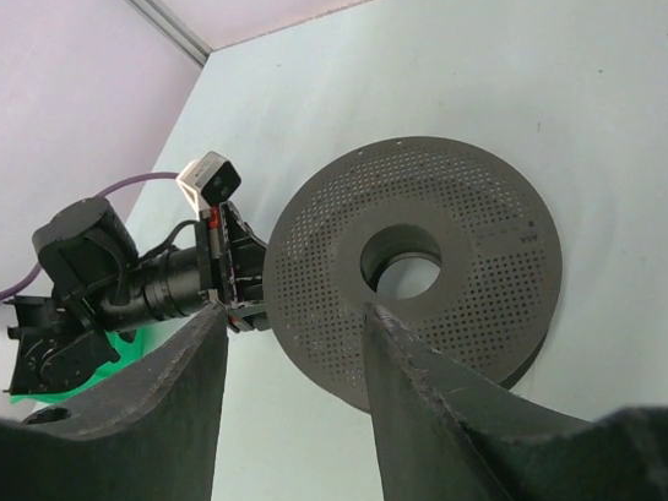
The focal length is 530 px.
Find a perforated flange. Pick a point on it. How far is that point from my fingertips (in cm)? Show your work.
Where the fingertips would meet: pixel (294, 314), depth ≈ 14.9 cm
Perforated flange: pixel (416, 196), depth ≈ 37.7 cm
Ahead = object depth - fingertip depth = 37.7 - 14.9 = 22.8 cm
Right of the fingertips ≈ 8.6 cm
Down from the fingertips ≈ -5.8 cm
Distance = √(ahead² + right² + down²) = √(22.8² + 8.6² + (-5.8)²) = 25.0 cm
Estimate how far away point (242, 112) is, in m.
0.783
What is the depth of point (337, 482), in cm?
41.7
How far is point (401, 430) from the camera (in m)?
0.095
